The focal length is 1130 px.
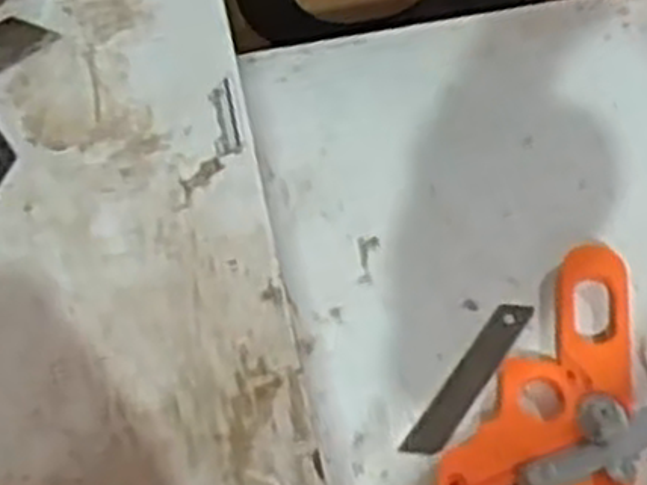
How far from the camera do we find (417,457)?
1.837ft

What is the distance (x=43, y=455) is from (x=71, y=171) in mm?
89

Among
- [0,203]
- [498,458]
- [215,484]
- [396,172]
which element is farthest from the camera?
[396,172]

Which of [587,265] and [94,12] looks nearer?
[94,12]

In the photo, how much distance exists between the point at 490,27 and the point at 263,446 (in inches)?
16.69

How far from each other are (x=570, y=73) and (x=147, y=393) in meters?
0.42

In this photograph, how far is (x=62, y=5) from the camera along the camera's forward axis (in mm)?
381

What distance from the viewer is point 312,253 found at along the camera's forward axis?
609 mm

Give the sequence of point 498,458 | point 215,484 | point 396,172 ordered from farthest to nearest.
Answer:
point 396,172
point 498,458
point 215,484

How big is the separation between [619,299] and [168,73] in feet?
1.04

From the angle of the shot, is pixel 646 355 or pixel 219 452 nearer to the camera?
pixel 219 452

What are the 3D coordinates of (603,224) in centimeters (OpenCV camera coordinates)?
(15.3, -1.0, 61.3)

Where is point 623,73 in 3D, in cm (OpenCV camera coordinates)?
(17.6, -9.9, 65.5)

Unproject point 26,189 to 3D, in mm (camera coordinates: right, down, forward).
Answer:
(-91, -16, 348)

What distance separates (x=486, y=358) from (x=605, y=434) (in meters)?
0.07

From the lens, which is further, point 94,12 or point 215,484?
point 94,12

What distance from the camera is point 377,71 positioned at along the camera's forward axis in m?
0.66

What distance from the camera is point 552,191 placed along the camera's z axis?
0.62 meters

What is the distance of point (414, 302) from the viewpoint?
23.49 inches

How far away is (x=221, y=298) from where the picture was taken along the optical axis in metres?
0.33

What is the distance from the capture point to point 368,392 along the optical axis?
1.891 ft

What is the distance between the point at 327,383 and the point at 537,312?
0.384 ft

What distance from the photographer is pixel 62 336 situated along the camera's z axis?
328 mm
